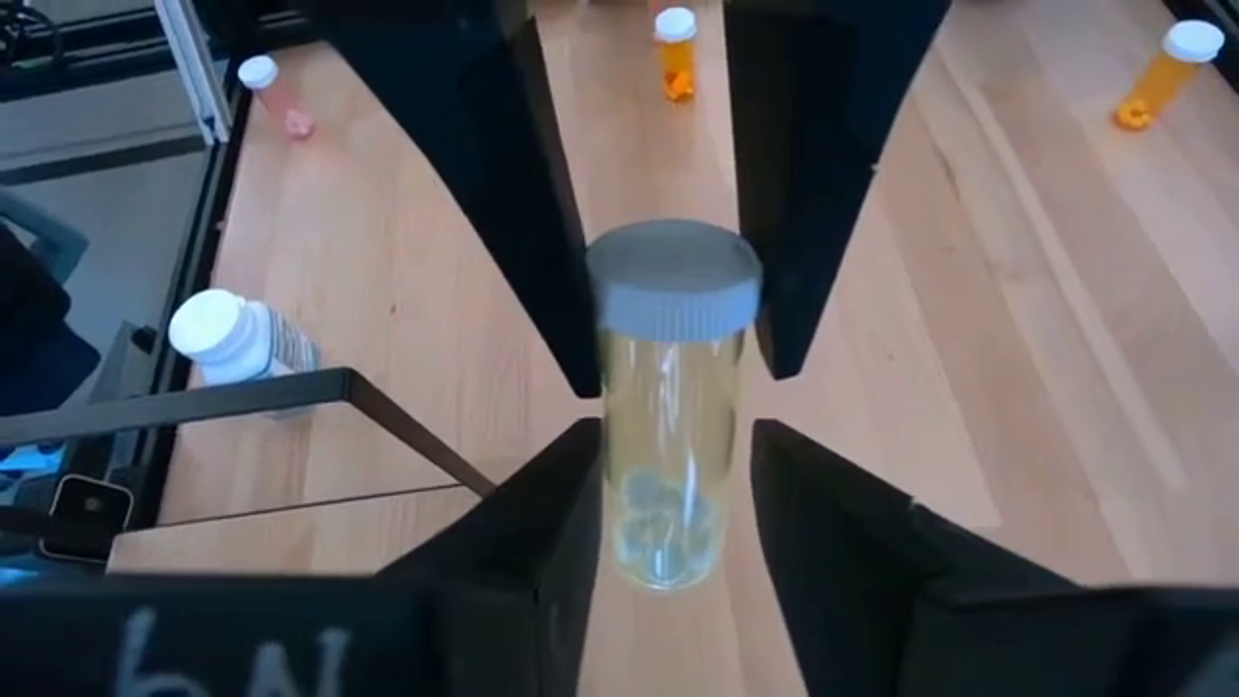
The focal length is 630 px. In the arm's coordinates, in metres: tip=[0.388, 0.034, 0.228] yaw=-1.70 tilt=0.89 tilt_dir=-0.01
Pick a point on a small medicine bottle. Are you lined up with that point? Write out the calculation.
Small medicine bottle: at (672, 268)
Spot straight below the gripper: (676, 450)
Gap right in the picture ≈ 0.002 m
Gap up in the picture ≈ 0.013 m
Picture right, in the arm's axes = (cos(yaw), sin(yaw)) = (cos(-1.70), sin(-1.70)) = (-0.129, -0.992)
Picture up, in the arm's axes = (-sin(yaw), cos(yaw)) = (0.992, -0.129)
Move = gap right × picture right + gap up × picture up = 0.002 × (-0.129, -0.992) + 0.013 × (0.992, -0.129) = (0.013, -0.004) m
New position = tip + move = (0.388, 0.034) + (0.013, -0.004) = (0.401, 0.030) m
Distance to move = √(0.013² + (-0.004)²) = 0.014 m
Lined up (within 0.02 m)? 0.014 < 0.02, so yes
